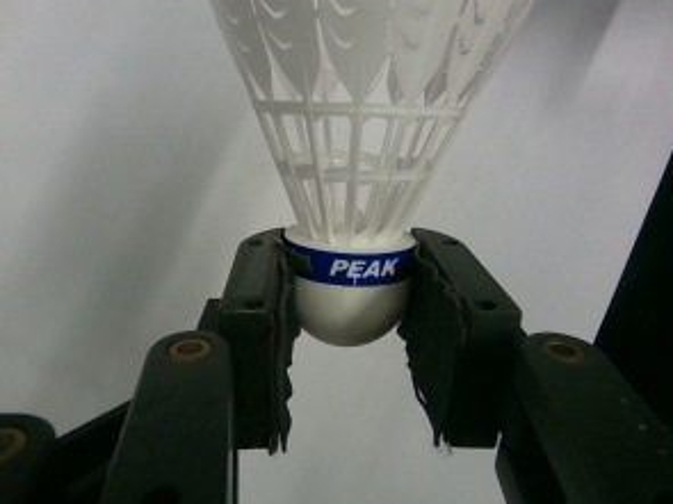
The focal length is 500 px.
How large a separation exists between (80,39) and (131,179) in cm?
6.9

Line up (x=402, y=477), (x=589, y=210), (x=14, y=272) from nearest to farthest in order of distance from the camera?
(x=14, y=272) < (x=402, y=477) < (x=589, y=210)

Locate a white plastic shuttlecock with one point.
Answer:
(354,153)

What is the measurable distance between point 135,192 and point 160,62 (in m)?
0.06

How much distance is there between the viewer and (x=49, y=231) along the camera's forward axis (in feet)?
0.72

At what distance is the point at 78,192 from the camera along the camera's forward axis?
0.22m

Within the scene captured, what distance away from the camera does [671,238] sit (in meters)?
0.30

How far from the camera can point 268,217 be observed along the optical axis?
0.24 metres

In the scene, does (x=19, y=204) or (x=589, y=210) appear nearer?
(x=19, y=204)

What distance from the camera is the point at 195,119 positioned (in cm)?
23.4

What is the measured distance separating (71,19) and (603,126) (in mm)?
276

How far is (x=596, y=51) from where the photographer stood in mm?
278

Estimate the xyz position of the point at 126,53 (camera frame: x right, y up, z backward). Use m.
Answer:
(-0.100, 0.094, -0.228)

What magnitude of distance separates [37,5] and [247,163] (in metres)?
0.12

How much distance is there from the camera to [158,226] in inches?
9.02

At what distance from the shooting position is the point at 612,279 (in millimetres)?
276

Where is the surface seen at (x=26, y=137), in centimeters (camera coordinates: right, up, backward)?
(-14.3, 5.3, -21.8)
